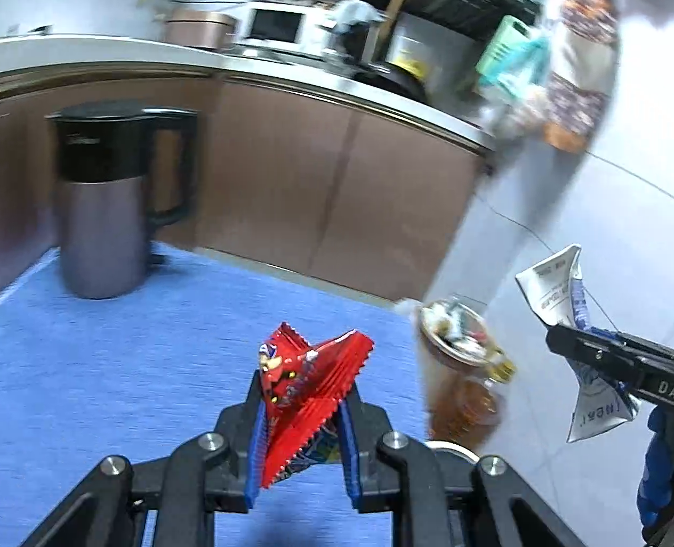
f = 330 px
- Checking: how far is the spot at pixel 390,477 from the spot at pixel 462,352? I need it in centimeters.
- The vector from the spot at pixel 390,477 to the spot at pixel 462,352 has a length of 88.6 cm.
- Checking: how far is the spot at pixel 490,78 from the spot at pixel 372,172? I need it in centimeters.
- The vector from the spot at pixel 490,78 to the spot at pixel 372,172 has a length of 48.9 cm.
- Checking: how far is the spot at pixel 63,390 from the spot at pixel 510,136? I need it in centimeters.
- The vector from the spot at pixel 63,390 to the spot at pixel 510,136 has a length of 106.7 cm.
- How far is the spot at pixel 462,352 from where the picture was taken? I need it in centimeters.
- The z-distance from the camera to the spot at pixel 462,352 is 86.4 cm.
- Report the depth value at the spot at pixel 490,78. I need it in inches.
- The spot at pixel 490,78 sits 28.0 in from the camera.
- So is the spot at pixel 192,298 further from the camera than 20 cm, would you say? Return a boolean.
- True
